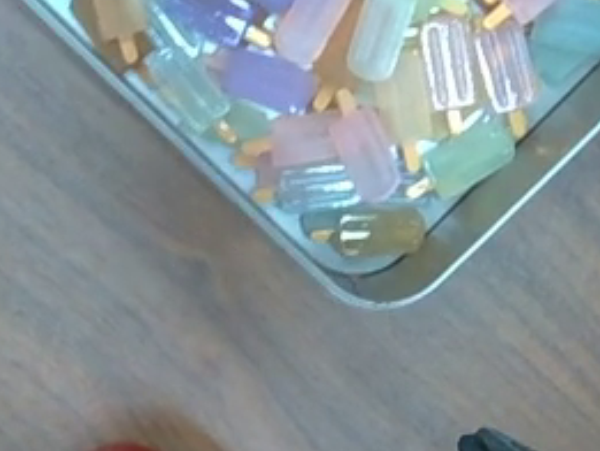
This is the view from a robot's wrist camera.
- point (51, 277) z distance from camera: 11.6 in
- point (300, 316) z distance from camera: 11.8 in
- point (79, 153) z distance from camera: 11.4 in
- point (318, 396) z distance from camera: 12.0 in
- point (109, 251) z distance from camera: 11.6 in
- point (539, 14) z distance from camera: 11.1 in
